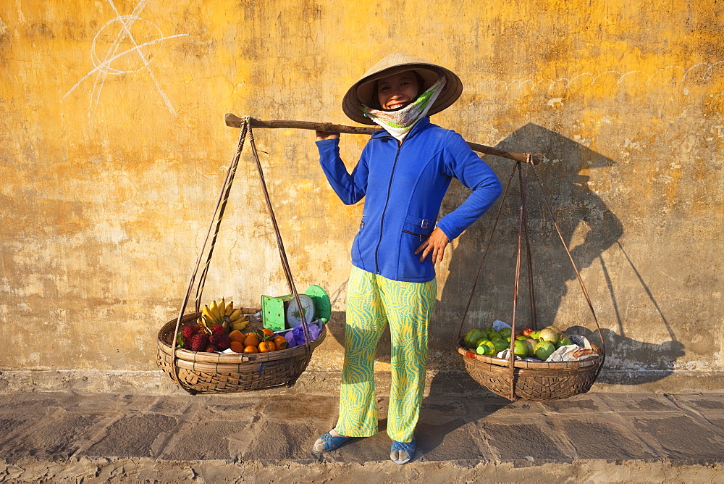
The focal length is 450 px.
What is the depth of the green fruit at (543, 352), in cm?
255.7
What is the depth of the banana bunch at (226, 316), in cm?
260.4
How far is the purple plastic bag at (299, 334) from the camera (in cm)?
237.9
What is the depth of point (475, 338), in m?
2.744
